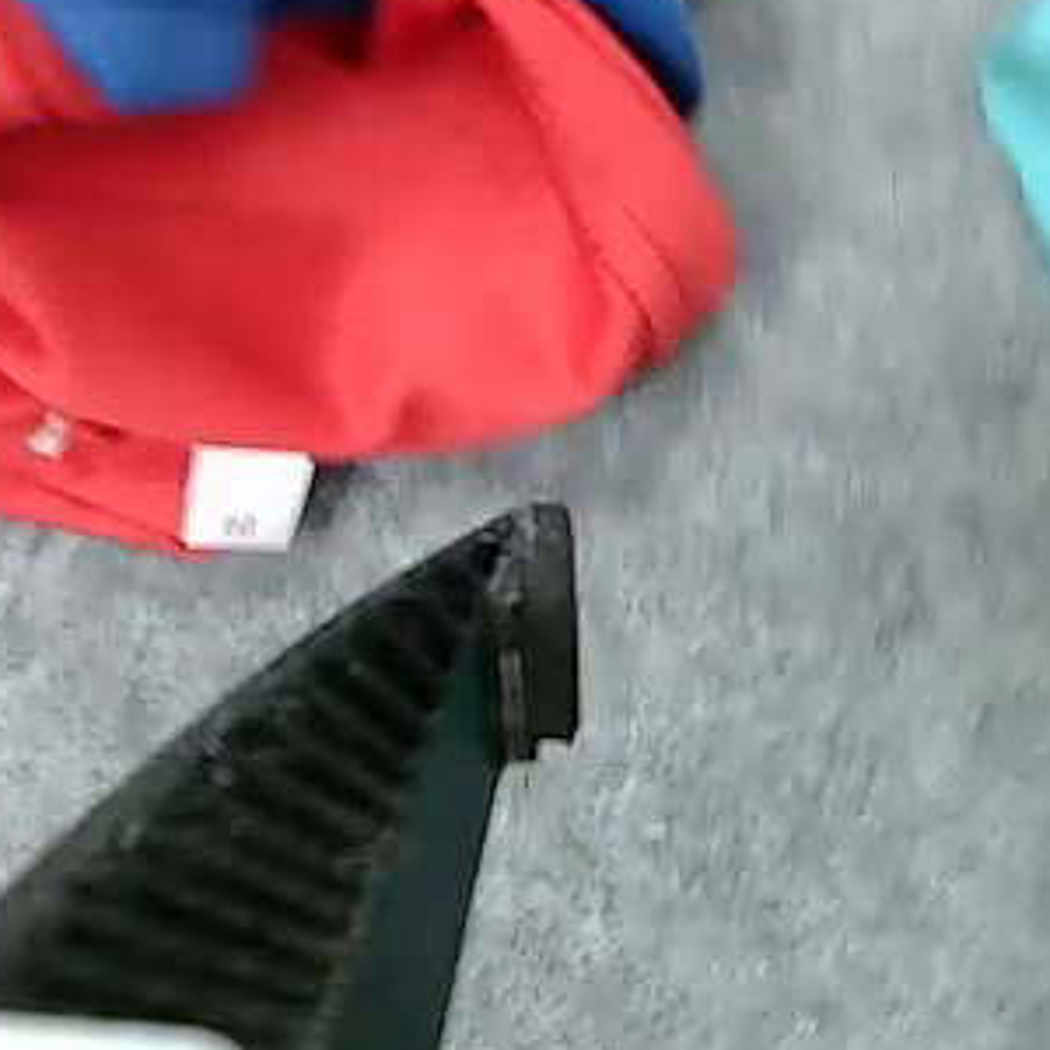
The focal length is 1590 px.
1. will need to grip the white size tag at 246,495, how wide is it
Use centimeters.
1.6 centimeters
2. please estimate depth for the white size tag at 246,495
Use centimeters.
22.2 centimeters
